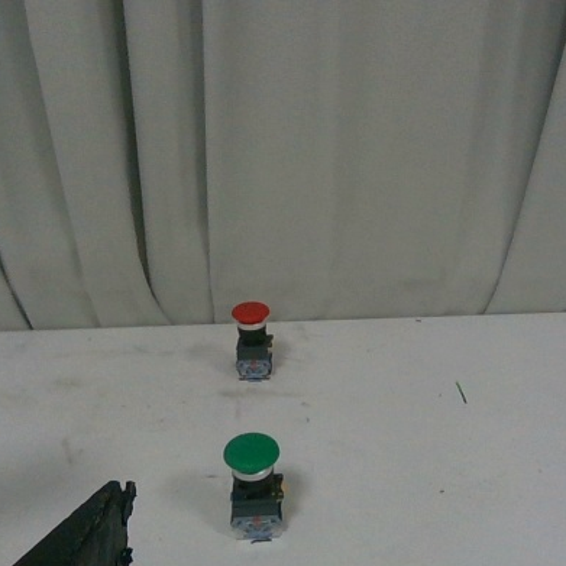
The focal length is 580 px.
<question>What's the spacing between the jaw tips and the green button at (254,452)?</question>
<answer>~298 mm.</answer>
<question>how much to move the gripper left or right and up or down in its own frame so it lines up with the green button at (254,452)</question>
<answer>37 mm to the left / 185 mm down.</answer>
